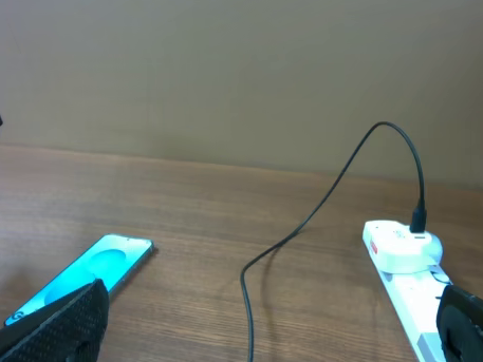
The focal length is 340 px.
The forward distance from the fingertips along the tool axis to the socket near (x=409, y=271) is 20.6 cm.
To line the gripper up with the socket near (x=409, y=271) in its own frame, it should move 13.8 cm right and 16.4 cm down.
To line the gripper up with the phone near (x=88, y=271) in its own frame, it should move 19.8 cm left and 17.2 cm down.
